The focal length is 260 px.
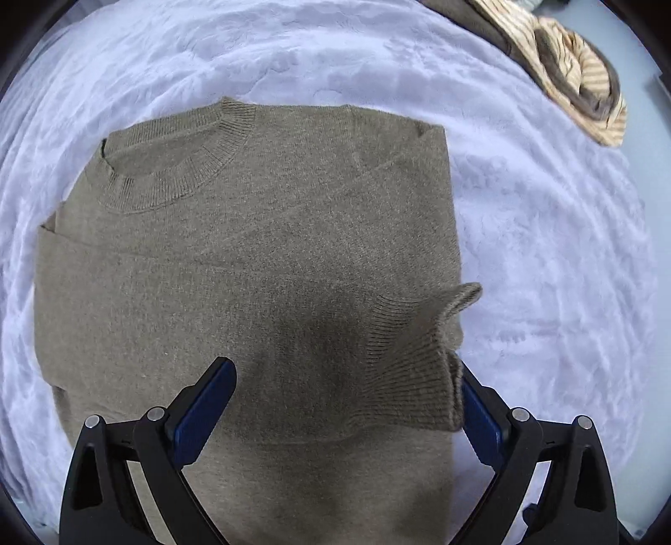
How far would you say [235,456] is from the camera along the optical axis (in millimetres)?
152

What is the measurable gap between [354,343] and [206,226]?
13.1 cm

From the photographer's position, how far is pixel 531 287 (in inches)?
7.35

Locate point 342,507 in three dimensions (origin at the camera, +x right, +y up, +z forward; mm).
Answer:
(4, -179, 152)

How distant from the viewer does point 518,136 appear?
0.18 metres

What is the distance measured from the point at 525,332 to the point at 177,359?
0.28 meters

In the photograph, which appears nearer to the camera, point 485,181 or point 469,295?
point 469,295

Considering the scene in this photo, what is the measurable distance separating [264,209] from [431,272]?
0.12m

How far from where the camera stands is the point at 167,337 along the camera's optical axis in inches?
6.12

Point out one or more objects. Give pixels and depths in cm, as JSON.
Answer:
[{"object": "olive-green knit sweater", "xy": [260, 252], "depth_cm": 16.6}, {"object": "pale lilac bed cover", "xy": [544, 252], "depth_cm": 18.8}]

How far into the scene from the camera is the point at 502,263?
0.601ft

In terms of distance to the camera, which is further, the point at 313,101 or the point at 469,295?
the point at 313,101

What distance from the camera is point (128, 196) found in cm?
15.2

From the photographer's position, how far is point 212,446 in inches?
5.96

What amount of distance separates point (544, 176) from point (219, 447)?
0.38m

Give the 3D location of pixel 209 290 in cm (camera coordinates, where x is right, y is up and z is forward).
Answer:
(-8.7, -0.3, 16.1)

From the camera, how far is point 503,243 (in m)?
0.18
